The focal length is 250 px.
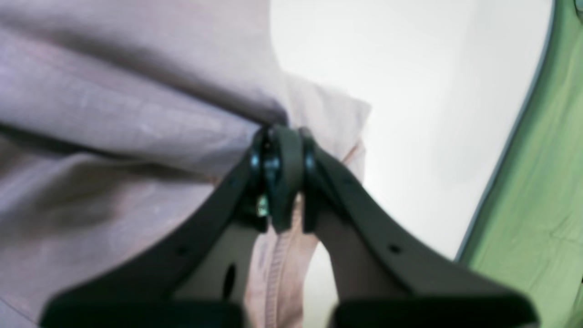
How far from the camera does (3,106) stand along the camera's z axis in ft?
0.312

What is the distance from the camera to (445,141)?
0.647ft

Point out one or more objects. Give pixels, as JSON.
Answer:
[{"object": "hem", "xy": [277, 269]}]

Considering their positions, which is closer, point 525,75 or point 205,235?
point 205,235

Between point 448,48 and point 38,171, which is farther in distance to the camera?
point 448,48

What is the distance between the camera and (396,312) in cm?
3.9

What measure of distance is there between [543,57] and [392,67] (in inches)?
6.77

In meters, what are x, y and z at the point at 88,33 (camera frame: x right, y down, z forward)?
(-0.082, -0.053, 0.099)

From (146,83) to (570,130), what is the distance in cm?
38.3

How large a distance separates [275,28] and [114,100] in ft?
0.282

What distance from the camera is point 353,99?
159mm

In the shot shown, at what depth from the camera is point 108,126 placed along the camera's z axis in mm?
108

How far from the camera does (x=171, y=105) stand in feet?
0.383

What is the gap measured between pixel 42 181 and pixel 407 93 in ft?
0.681

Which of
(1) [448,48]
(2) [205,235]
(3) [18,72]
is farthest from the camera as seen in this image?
(1) [448,48]

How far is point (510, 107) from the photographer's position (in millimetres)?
218

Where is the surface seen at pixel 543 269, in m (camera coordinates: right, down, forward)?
(0.300, 0.125, 0.292)

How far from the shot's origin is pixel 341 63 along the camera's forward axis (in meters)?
0.152
